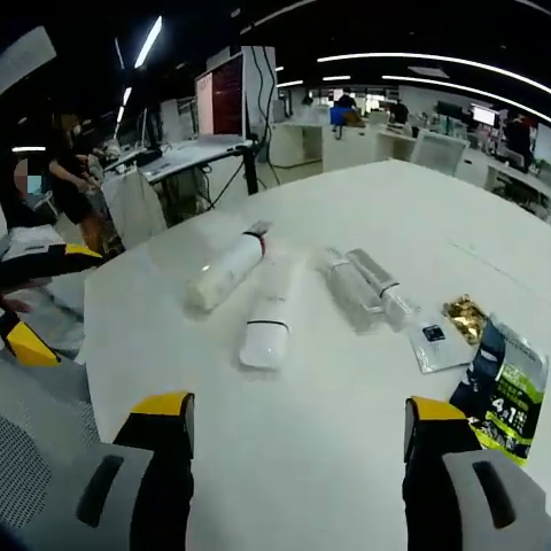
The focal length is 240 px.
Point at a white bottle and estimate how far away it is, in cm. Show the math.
Location: (222, 276)
Opposite edges: (221, 255), (244, 278)
Size in pixels = sqrt((244 - 221)^2 + (278 - 255)^2) = 33 px
Actual size: about 4.2 cm
Depth = focal length * actual size / size in pixels = 240 * 4.2 / 33 = 30.5 cm
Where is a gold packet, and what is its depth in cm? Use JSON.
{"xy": [464, 312], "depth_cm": 24.2}
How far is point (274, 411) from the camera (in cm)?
18.5
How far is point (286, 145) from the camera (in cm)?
336.1
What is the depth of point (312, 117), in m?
2.776
